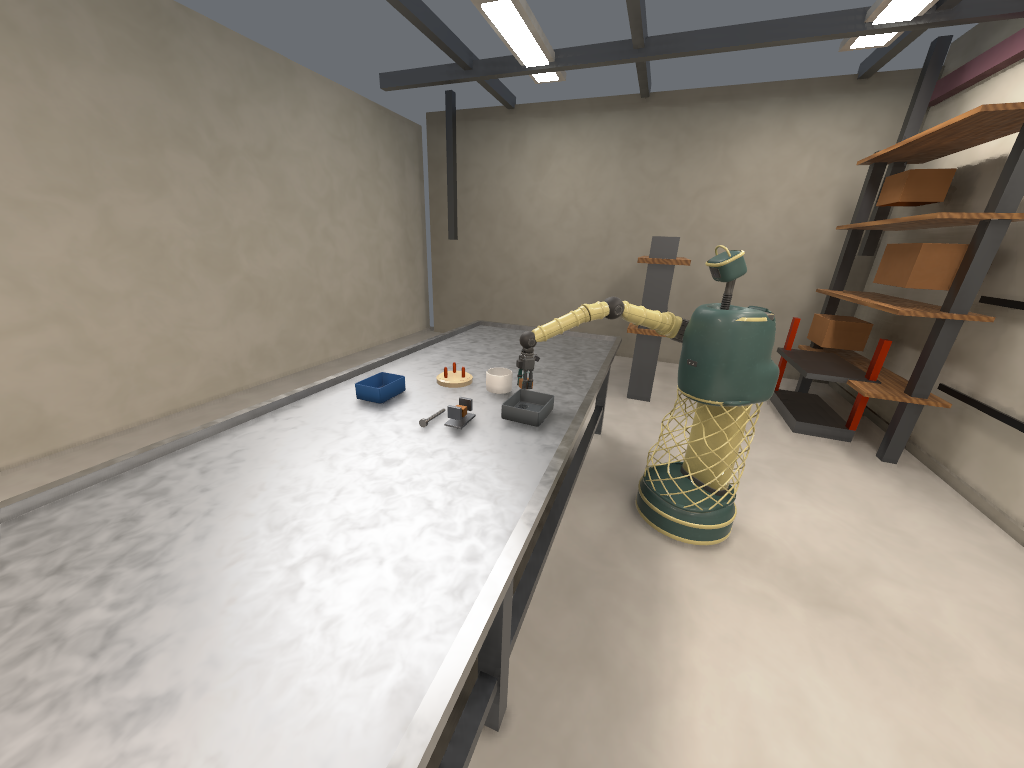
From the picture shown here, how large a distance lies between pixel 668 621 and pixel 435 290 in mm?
5980

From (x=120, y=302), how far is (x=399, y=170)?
4035 millimetres

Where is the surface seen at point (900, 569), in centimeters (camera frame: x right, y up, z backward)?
(212.3, -101.4, -202.9)

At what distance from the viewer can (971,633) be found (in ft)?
5.56

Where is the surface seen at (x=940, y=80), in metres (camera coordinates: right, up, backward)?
(4.132, 2.927, -3.580)

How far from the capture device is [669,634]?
163.8cm

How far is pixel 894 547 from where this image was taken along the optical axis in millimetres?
2181

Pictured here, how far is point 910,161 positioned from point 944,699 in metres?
4.45

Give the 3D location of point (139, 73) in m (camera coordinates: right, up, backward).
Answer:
(-2.864, 2.387, -2.854)

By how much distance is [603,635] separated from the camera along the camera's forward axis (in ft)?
5.32

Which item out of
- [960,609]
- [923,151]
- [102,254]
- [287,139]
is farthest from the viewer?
[287,139]

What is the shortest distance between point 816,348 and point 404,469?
4928 millimetres

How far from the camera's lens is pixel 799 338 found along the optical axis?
4.87 m

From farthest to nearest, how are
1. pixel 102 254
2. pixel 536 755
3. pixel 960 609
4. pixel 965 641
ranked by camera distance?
pixel 102 254
pixel 960 609
pixel 965 641
pixel 536 755

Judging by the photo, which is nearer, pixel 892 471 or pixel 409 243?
pixel 892 471

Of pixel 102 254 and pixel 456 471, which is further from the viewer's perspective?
pixel 102 254

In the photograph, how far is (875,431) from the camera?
362.6 centimetres

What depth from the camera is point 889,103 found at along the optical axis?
3.92 metres

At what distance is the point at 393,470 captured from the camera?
4.141 feet

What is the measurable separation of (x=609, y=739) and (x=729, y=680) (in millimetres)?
561

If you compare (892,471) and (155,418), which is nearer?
(892,471)

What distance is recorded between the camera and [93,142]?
2.69 meters

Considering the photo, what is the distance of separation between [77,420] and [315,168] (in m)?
3.36
